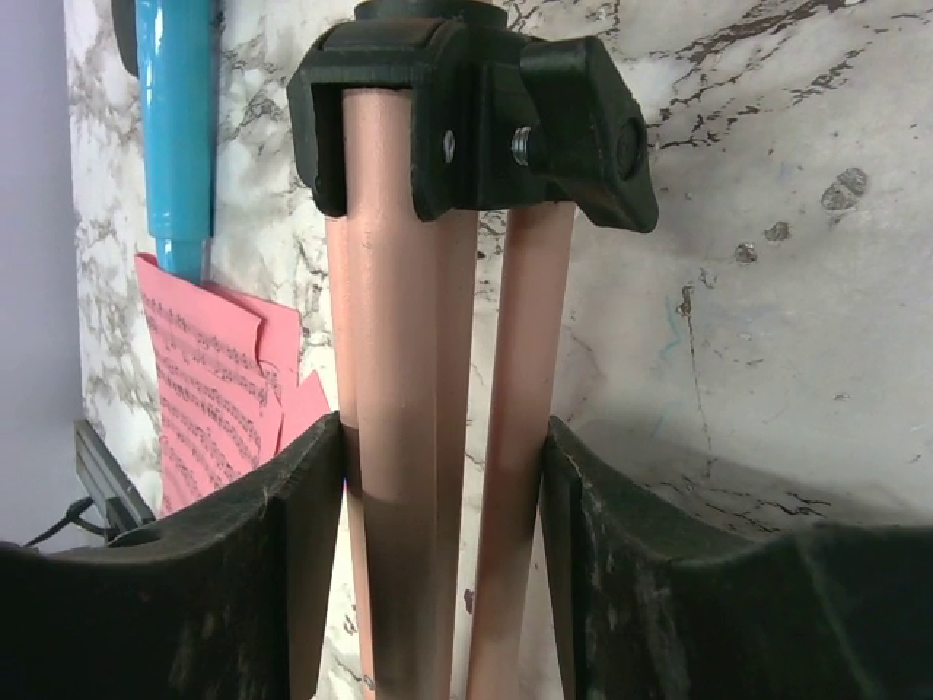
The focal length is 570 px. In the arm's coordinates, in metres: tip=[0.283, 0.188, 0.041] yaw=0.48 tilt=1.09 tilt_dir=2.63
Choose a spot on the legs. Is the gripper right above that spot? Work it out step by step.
Legs: at (439, 436)
Going straight down, the gripper lands at: (519, 418)
Gap right in the picture ≈ 0.028 m, ignoring height (the point only appears left of the landing spot because of the viewpoint)
Gap up in the picture ≈ 0.004 m
Picture right, in the arm's axes = (cos(yaw), sin(yaw)) = (cos(0.48), sin(0.48)) = (0.887, 0.462)
Picture up, in the arm's axes = (-sin(yaw), cos(yaw)) = (-0.462, 0.887)
Move = gap right * picture right + gap up * picture up = 0.028 * (0.887, 0.462) + 0.004 * (-0.462, 0.887) = (0.023, 0.016) m
New position = tip + move = (0.283, 0.188) + (0.023, 0.016) = (0.306, 0.204) m
Distance to move = sqrt(0.023^2 + 0.016^2) = 0.028 m
Lined up (within 0.02 m)? 0.028 >= 0.02, so no
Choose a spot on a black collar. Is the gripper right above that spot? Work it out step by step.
Black collar: at (467, 118)
Going straight down, the gripper lands at: (519, 418)
Gap right in the picture ≈ 0.047 m, ignoring height (the point only appears left of the landing spot because of the viewpoint)
Gap up in the picture ≈ 0.058 m
Picture right, in the arm's axes = (cos(yaw), sin(yaw)) = (cos(0.48), sin(0.48)) = (0.887, 0.462)
Picture up, in the arm's axes = (-sin(yaw), cos(yaw)) = (-0.462, 0.887)
Move = gap right * picture right + gap up * picture up = 0.047 * (0.887, 0.462) + 0.058 * (-0.462, 0.887) = (0.015, 0.073) m
New position = tip + move = (0.283, 0.188) + (0.015, 0.073) = (0.298, 0.261) m
Distance to move = sqrt(0.015^2 + 0.073^2) = 0.075 m
Lined up (within 0.02 m)? 0.075 >= 0.02, so no
